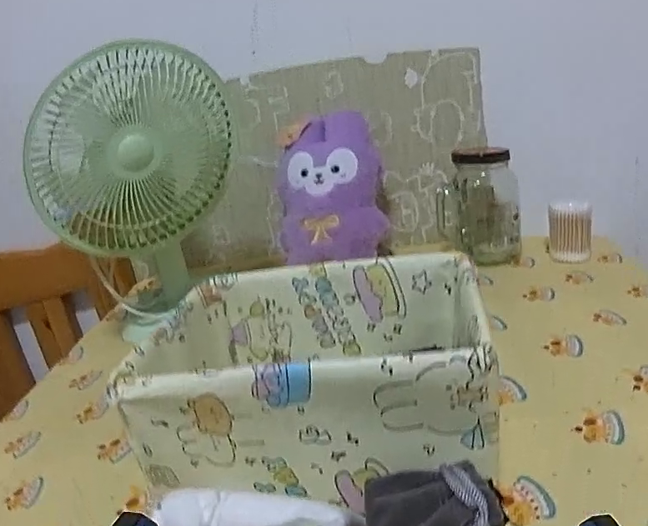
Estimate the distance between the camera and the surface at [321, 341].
Roughly 37.7 centimeters
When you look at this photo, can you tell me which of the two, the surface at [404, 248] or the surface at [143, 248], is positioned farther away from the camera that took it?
The surface at [404, 248]
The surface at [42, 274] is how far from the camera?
Roughly 78.9 centimeters
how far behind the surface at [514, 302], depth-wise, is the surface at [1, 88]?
Roughly 23.1 centimeters
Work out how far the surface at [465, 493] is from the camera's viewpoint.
Roughly 18.2 centimeters
